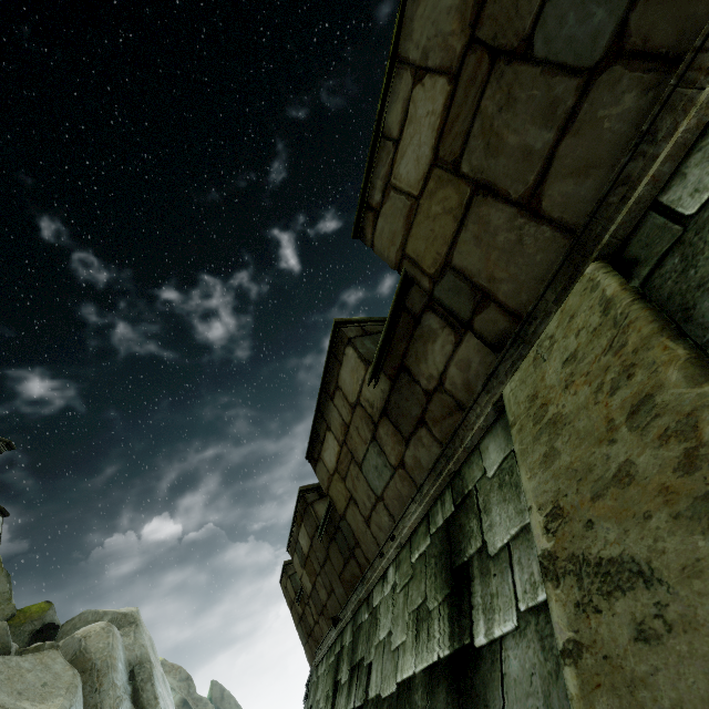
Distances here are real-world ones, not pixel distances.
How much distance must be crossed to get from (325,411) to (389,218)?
104 inches

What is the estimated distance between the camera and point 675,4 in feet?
4.11

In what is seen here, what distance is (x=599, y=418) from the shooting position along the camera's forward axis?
3.76ft

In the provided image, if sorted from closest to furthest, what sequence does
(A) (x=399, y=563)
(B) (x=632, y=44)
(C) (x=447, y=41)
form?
(B) (x=632, y=44)
(C) (x=447, y=41)
(A) (x=399, y=563)

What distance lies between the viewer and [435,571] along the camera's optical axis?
230 centimetres

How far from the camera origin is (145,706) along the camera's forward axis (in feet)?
52.6

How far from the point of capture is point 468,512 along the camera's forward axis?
2.05 meters

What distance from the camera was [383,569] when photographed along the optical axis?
3.51m

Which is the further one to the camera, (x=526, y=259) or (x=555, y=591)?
(x=526, y=259)

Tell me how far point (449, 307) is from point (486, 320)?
0.33 metres

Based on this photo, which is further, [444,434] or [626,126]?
[444,434]

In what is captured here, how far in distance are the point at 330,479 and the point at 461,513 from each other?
3.02 meters

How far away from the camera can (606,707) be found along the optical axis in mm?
863

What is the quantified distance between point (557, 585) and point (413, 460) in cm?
201

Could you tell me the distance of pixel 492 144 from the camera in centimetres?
194

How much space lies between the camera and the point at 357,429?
12.9 ft

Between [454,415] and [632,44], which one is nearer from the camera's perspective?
[632,44]

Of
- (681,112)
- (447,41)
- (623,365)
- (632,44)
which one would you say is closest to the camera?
(623,365)

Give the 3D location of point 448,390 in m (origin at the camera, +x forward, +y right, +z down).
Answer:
(2.58, 0.68, 0.26)

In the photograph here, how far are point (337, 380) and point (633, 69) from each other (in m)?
3.35

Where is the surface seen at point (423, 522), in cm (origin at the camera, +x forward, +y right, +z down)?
(270, 53, 128)

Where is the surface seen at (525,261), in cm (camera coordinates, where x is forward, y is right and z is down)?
(190, 92, -50)

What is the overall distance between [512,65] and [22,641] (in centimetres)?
2953
